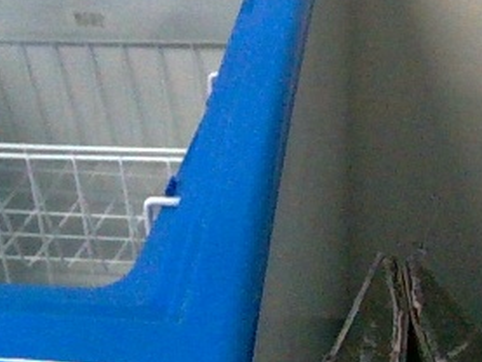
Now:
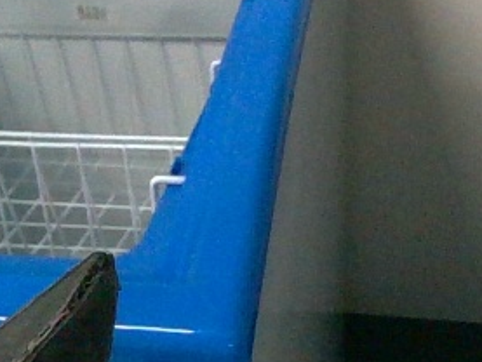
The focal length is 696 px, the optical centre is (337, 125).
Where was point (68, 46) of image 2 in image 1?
[65, 52]
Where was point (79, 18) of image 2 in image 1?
[76, 24]
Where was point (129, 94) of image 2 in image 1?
[128, 101]
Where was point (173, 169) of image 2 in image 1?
[168, 189]
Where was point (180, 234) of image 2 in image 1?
[173, 265]
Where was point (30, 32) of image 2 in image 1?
[27, 38]
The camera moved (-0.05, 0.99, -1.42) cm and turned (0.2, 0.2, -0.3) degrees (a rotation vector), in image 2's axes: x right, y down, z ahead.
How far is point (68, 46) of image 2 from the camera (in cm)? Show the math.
Same point in image 1: (65, 52)
Lens distortion: small
Without the rotation = (65, 52) rotated by (-0.2, -0.2, 0.3) degrees = (63, 53)
Parallax in y = 53 - 46 = 7 px, too small to triangulate
Depth by eye ~ 83.0 cm
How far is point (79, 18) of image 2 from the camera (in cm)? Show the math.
Same point in image 1: (76, 24)
Lens distortion: small
Without the rotation = (76, 24) rotated by (-0.2, -0.2, 0.3) degrees = (74, 25)
Parallax in y = 25 - 18 = 7 px, too small to triangulate
Depth by eye ~ 80.9 cm
